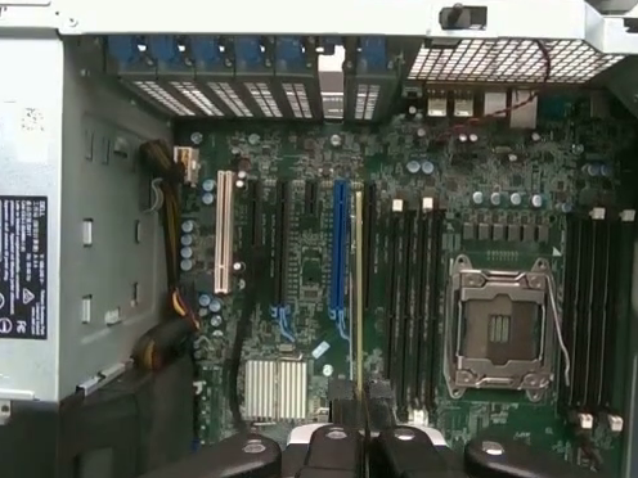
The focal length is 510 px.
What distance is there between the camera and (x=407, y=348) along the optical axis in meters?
0.360

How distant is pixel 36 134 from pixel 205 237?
0.156 meters

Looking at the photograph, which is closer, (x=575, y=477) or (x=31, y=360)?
(x=575, y=477)

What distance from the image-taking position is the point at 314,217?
36.4 cm

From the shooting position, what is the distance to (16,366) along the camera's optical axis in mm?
227

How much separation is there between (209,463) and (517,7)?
8.16 inches

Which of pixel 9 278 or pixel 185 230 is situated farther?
pixel 185 230

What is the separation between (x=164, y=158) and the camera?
0.985 ft

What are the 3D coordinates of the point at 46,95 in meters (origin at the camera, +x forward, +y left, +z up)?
(0.223, 0.120, 0.063)

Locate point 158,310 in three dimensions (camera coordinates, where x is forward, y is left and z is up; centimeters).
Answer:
(34.7, 11.0, -4.9)

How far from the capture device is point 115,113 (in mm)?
274

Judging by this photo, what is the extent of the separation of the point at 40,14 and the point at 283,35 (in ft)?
0.349

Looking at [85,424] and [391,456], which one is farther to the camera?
[85,424]

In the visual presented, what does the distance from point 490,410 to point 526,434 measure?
31mm

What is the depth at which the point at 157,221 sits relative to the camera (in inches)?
13.54

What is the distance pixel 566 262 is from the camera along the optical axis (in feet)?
1.161

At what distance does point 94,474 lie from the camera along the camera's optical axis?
0.796ft

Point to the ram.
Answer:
(358, 288)
